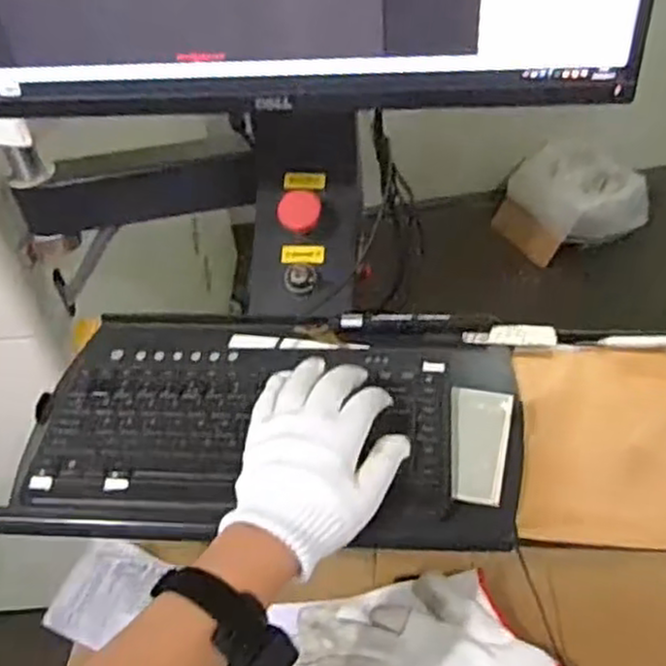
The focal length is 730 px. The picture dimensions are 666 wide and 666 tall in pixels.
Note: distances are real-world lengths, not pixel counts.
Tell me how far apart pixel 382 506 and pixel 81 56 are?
0.40m

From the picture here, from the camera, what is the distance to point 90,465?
556mm

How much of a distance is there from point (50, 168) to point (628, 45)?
556mm

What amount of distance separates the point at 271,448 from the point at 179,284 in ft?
3.69

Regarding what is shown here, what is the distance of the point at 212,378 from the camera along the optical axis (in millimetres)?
605

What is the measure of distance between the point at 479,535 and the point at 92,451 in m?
0.30

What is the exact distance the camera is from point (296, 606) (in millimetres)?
654

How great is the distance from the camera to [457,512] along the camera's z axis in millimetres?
498

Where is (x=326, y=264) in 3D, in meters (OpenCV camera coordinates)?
(-0.004, -0.061, 0.715)

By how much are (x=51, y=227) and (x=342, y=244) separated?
32.6 cm

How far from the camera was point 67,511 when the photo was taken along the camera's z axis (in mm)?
533

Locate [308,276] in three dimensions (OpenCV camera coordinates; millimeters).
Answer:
(-21, -48, 683)

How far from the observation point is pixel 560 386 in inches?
23.43

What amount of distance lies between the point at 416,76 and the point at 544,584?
44.6 centimetres

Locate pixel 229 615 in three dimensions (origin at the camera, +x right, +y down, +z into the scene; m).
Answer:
(-0.063, 0.177, 0.440)

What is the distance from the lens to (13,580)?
1.30 meters

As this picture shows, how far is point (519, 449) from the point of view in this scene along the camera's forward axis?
0.54m

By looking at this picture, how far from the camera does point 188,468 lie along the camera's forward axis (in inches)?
21.61
